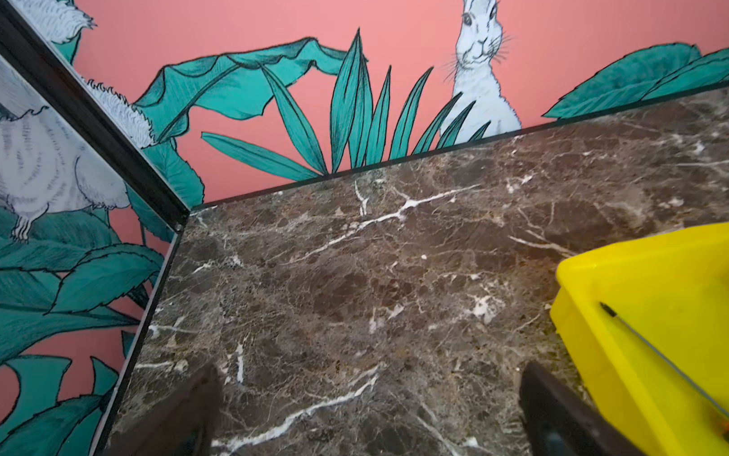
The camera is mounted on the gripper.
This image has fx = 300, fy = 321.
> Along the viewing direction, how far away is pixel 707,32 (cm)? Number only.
41.5
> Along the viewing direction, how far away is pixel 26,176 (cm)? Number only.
33.7
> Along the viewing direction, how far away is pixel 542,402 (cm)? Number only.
8.8
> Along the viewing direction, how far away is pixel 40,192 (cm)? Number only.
34.8
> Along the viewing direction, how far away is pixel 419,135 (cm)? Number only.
49.3
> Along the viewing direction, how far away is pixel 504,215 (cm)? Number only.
38.0
